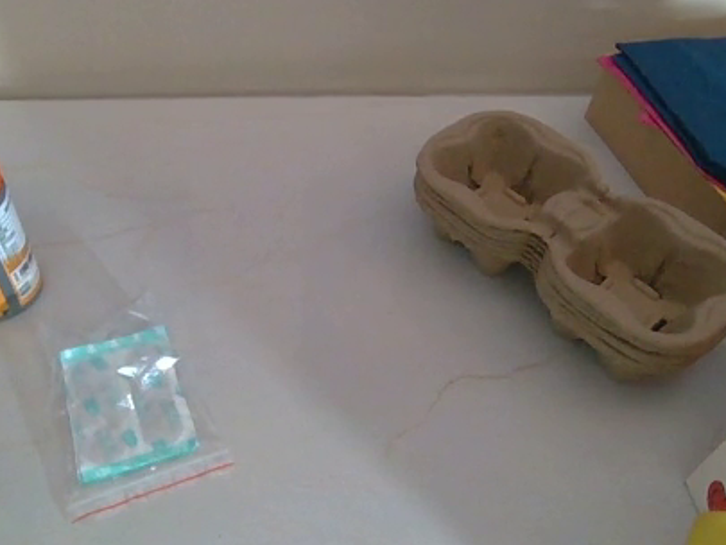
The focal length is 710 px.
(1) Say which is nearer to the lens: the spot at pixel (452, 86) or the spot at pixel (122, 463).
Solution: the spot at pixel (122, 463)
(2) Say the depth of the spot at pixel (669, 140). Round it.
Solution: ~21 inches
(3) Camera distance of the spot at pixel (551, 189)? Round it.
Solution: ~19 inches
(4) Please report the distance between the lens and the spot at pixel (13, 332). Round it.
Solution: ~17 inches
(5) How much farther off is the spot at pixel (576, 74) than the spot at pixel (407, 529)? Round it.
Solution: ~12 inches
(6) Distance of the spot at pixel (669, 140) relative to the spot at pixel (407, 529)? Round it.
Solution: ~13 inches
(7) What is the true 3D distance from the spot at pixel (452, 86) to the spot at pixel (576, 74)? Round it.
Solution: ~5 inches
